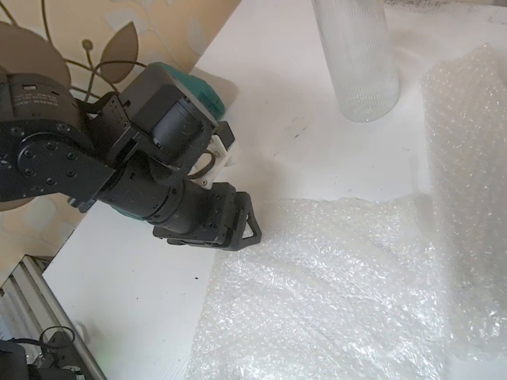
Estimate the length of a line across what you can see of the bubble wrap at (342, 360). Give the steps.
True size ≈ 29.5 cm
Opposite edges: (190, 357), (442, 363)
Apparent size = √((442 - 190)² + (363 - 357)²) = 252 px
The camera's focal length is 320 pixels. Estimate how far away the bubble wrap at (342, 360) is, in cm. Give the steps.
Depth = focal length × true size / apparent size = 320 × 29.5 / 252 = 37.5 cm
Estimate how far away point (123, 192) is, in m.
0.291
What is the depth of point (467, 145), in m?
0.326
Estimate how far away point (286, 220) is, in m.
0.436
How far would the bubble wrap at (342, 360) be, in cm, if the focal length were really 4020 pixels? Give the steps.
Depth = focal length × true size / apparent size = 4020 × 29.5 / 252 = 470.6 cm
